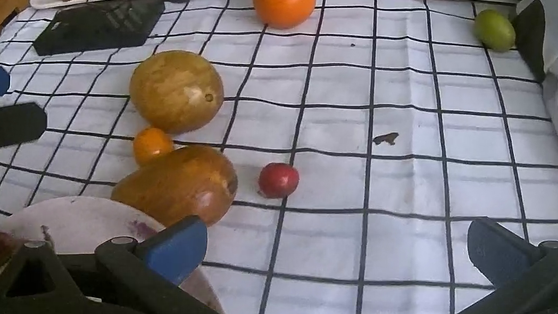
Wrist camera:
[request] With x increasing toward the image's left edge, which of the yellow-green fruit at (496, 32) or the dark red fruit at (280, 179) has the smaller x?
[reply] the yellow-green fruit
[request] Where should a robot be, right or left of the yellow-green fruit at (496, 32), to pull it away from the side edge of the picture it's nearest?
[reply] left
